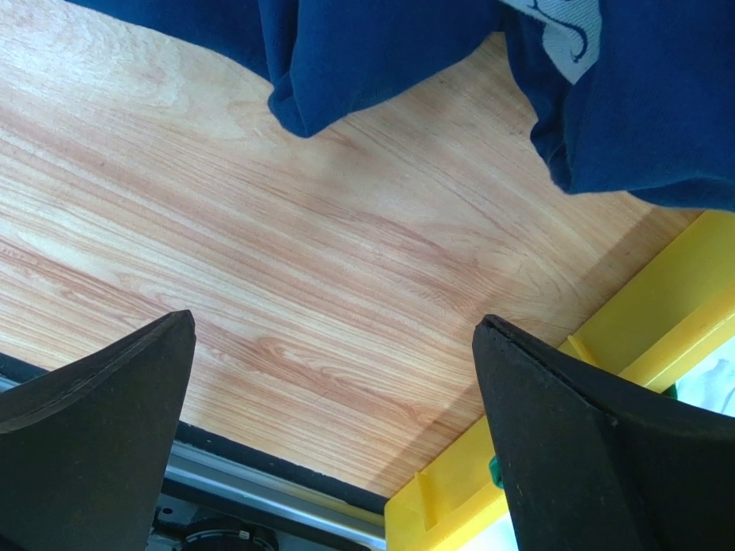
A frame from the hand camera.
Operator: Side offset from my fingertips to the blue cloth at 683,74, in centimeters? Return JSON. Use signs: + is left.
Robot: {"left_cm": -7.1}
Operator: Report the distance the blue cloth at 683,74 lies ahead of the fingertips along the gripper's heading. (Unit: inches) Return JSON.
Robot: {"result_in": 0.5}
